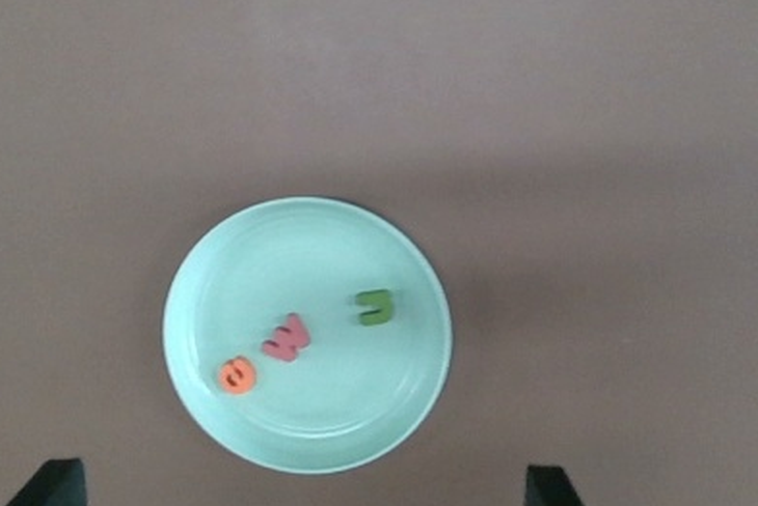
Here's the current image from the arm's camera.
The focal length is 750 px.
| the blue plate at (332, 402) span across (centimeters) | 19.8 |
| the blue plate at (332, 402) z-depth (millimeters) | 539 |
